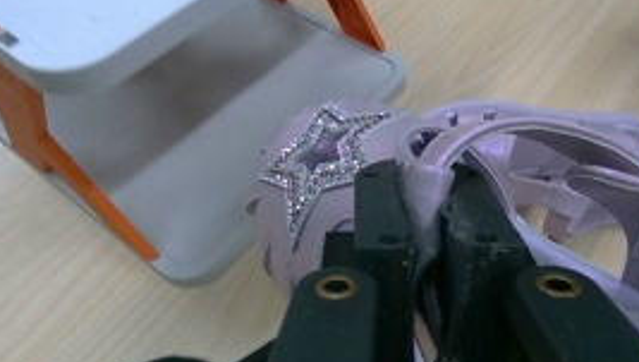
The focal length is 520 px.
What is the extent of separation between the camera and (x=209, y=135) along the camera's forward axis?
37.4 cm

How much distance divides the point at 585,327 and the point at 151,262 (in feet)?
0.941

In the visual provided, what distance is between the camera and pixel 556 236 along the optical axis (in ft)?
1.006

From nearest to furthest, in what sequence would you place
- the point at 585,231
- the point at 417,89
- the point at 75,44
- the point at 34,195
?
1. the point at 75,44
2. the point at 585,231
3. the point at 34,195
4. the point at 417,89

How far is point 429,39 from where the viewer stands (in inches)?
17.24

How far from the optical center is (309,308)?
0.069m

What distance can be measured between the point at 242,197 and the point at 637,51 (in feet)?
1.178

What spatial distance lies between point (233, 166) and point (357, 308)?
0.971ft

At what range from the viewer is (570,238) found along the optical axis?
1.049ft

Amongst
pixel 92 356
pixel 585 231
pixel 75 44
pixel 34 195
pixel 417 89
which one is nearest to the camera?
pixel 75 44

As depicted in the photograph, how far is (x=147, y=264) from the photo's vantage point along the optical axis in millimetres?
323

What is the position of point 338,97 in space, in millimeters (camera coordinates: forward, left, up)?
(391, -15, 63)

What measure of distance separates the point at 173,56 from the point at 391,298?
1.262 feet

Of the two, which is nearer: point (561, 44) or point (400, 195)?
point (400, 195)

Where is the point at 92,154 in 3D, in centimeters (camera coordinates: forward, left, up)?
(36.8, 15.3, 1.8)

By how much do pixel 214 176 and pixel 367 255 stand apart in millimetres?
284

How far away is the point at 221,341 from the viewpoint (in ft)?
0.969

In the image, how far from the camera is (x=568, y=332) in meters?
0.060

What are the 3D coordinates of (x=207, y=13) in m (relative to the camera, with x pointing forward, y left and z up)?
(0.206, 0.043, 0.066)

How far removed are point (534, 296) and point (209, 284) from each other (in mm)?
269

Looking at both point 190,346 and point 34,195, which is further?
point 34,195

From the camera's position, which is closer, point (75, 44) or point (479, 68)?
point (75, 44)

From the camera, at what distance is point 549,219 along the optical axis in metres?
0.312
